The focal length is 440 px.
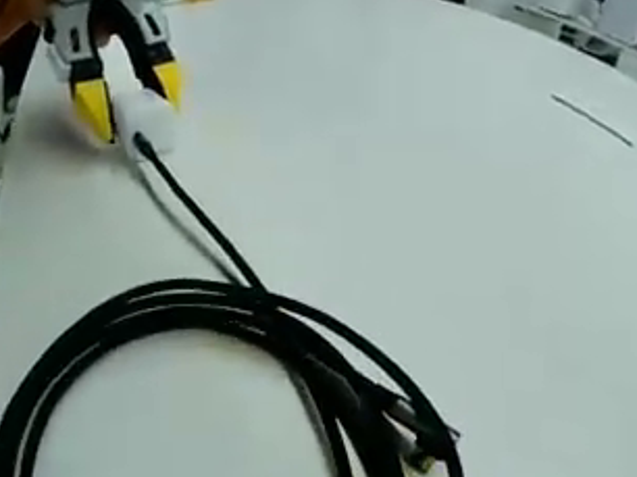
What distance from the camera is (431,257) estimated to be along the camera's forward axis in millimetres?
211

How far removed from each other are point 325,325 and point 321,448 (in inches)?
1.82

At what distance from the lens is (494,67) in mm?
545

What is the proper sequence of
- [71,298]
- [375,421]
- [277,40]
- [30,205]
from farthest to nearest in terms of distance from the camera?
1. [277,40]
2. [30,205]
3. [71,298]
4. [375,421]

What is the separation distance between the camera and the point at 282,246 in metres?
0.21

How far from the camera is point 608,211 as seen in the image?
0.885ft

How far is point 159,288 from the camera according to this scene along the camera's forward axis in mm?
175

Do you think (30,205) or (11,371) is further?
(30,205)

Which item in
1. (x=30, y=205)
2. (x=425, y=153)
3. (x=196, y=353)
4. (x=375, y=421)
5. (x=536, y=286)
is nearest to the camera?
(x=375, y=421)

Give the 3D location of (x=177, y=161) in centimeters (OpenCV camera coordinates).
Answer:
(-9.1, -5.3, 27.6)

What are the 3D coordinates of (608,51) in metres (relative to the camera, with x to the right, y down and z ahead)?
(2.144, -1.592, 2.640)

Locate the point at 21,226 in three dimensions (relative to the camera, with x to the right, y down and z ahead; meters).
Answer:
(-0.178, -0.017, 0.222)

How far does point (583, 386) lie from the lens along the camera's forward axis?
0.500ft

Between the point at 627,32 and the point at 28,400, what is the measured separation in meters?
2.74

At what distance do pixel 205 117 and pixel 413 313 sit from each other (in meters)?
0.24

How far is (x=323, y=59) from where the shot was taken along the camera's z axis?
48.6 centimetres

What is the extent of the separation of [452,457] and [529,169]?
247 millimetres

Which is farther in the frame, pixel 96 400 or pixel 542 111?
pixel 542 111

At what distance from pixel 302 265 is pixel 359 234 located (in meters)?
0.04

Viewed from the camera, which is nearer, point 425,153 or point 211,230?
point 211,230

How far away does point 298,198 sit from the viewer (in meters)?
0.24

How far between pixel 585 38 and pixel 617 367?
3.65 meters

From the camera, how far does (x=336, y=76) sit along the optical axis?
0.43 m
